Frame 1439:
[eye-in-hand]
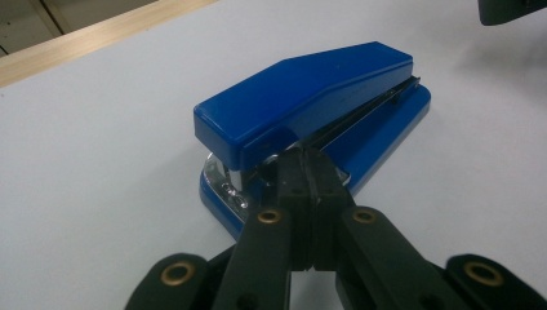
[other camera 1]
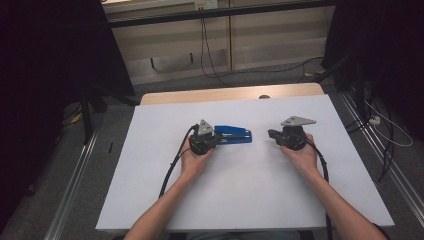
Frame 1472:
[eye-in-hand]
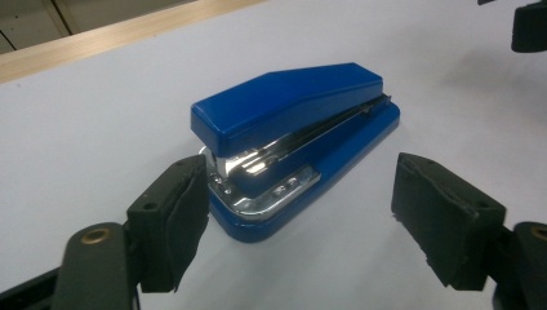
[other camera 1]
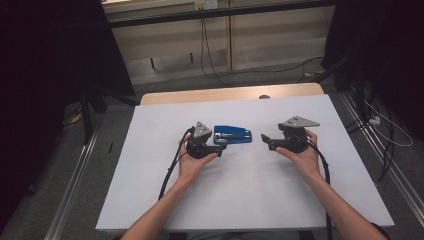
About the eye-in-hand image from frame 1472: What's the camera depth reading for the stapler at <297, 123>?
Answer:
Roughly 12.4 centimeters.
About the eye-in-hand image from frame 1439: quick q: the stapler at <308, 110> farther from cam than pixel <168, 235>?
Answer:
No.
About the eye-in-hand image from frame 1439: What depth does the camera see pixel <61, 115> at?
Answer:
Roughly 17.1 centimeters.
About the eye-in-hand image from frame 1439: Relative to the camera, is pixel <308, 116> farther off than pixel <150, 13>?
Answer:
No.
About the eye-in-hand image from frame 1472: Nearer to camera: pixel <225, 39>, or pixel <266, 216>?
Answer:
Pixel <266, 216>.
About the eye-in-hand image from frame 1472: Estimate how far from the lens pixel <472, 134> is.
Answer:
Roughly 18.3 centimeters.
